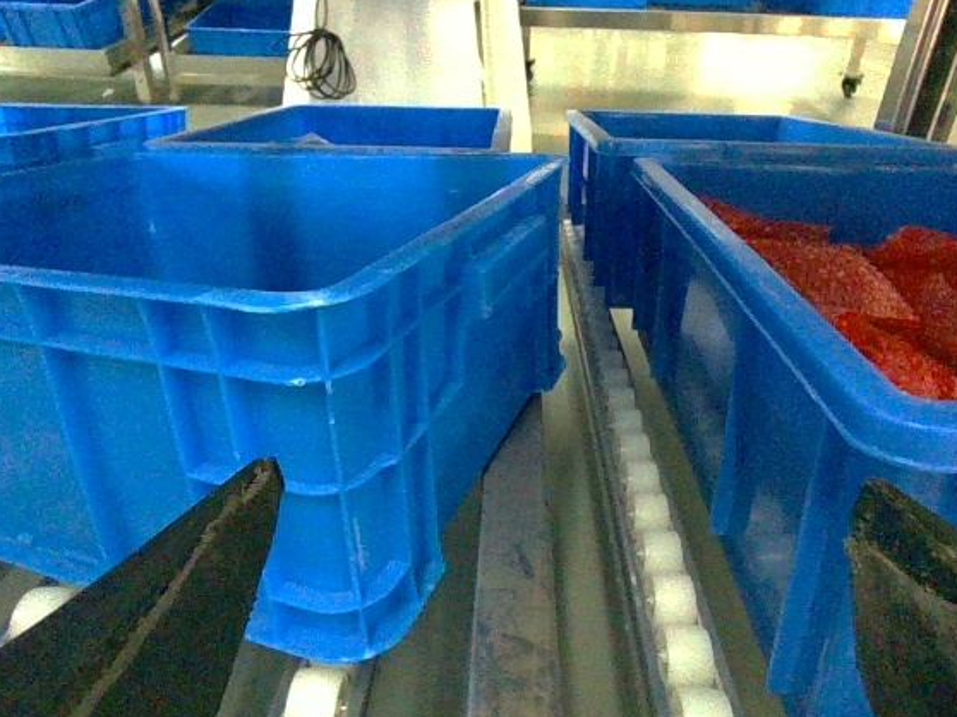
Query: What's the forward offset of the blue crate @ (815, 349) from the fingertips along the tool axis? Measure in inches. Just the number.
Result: 4.9
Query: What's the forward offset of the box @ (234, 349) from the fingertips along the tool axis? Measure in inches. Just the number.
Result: 4.9
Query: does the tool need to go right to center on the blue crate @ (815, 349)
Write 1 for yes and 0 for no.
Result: 1
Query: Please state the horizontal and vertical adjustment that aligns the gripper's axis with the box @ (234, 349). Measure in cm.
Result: left: 9.7 and down: 5.5
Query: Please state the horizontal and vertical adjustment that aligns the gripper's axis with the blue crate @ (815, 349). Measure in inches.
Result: right: 4.1 and down: 2.1
